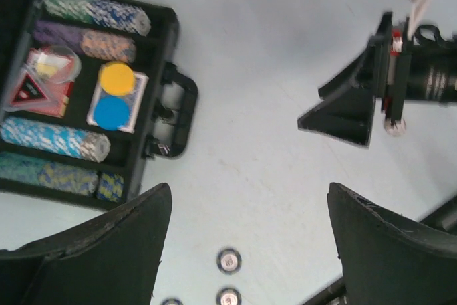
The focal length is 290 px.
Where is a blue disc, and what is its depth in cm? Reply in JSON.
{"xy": [111, 114], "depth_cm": 41.9}
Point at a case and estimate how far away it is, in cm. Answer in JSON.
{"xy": [3, 13], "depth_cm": 41.5}
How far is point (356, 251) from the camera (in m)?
0.108
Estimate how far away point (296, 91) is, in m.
0.511
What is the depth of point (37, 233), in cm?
45.0
